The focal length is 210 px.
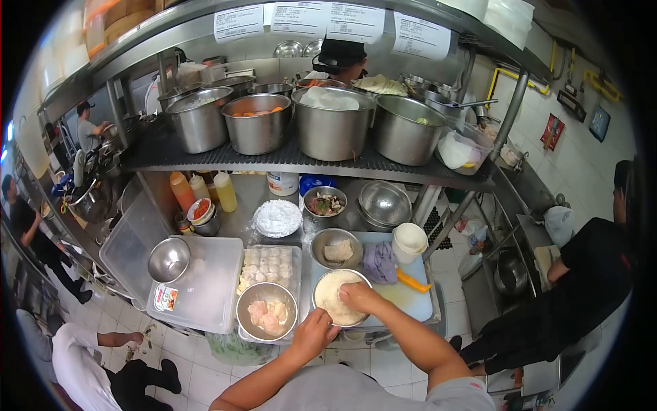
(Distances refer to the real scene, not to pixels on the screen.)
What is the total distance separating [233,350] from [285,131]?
0.967 metres

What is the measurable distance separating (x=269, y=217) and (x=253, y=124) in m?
0.456

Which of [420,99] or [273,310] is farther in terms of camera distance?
[273,310]

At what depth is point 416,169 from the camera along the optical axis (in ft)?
1.267

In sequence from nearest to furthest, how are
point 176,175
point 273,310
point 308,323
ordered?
point 308,323 < point 273,310 < point 176,175

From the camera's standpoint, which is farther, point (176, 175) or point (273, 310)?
point (176, 175)

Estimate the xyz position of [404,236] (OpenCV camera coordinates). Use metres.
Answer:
(0.289, 0.098, 0.691)

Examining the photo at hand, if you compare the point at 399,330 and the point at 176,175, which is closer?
the point at 399,330

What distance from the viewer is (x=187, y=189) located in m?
0.702

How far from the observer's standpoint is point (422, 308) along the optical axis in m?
0.557

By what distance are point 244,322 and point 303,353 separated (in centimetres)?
19.2

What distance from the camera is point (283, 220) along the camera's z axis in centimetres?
74.9

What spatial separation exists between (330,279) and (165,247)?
1.627ft

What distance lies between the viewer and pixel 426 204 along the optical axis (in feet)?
2.593

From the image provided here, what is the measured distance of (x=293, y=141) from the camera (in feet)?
1.385

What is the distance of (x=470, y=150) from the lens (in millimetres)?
341

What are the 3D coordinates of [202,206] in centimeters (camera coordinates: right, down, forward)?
(-44.8, -0.8, 69.8)

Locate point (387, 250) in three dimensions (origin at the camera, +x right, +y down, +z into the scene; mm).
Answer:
(218, 140, 668)

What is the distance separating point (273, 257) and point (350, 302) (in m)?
0.286

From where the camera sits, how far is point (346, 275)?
52.5 cm

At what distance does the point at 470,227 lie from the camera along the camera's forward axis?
1.784 metres

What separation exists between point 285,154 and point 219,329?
47.8cm

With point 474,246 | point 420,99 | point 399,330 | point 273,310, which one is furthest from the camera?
point 474,246
